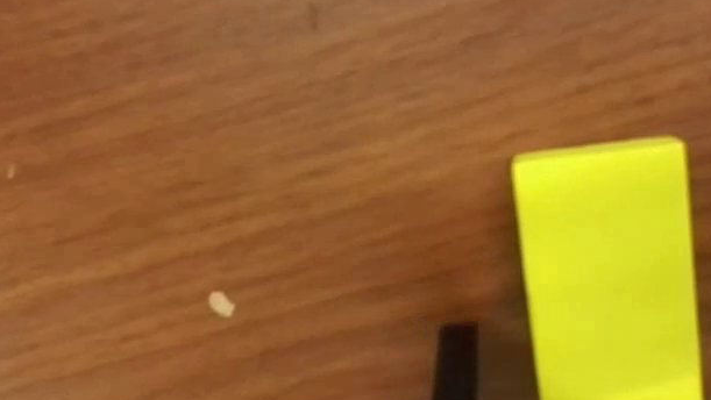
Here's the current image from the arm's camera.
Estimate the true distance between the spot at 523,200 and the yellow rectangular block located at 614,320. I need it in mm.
~29 mm

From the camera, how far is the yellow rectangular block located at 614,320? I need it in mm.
~154 mm

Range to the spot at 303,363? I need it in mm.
~182 mm

